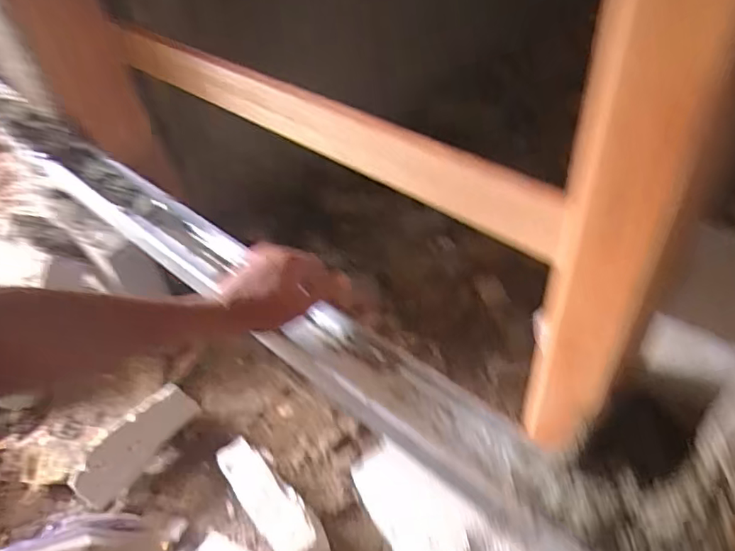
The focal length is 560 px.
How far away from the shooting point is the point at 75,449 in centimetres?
86.2

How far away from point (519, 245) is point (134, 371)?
2.345 feet

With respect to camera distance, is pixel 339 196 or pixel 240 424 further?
pixel 339 196

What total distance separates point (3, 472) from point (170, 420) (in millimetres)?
288

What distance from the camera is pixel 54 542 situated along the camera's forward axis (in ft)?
1.908

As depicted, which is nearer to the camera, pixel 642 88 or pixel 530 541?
pixel 642 88

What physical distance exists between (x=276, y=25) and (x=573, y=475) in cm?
76.6

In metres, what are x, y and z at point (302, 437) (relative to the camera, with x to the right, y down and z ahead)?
(-0.098, 0.248, 0.854)

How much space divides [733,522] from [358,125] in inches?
17.75

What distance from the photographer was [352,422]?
0.857 meters

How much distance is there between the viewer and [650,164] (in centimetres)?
26.3

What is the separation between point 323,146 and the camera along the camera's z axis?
61.2 centimetres

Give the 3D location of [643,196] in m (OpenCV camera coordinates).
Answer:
(0.138, -0.039, 0.274)

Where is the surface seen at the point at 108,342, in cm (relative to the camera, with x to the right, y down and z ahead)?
(-21.9, 5.8, 48.7)

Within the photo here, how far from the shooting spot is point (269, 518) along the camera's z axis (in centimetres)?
72.3

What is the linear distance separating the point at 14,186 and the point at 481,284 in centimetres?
106.6

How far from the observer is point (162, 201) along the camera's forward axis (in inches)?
29.48

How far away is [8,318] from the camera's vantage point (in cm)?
44.4

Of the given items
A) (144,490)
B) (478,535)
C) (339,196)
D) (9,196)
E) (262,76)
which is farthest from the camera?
(9,196)

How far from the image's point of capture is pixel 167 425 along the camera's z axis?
0.828m

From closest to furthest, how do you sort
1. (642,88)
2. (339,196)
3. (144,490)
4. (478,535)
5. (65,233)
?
(642,88)
(478,535)
(144,490)
(65,233)
(339,196)

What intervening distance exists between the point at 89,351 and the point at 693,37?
0.478 metres

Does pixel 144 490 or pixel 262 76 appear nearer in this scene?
pixel 262 76
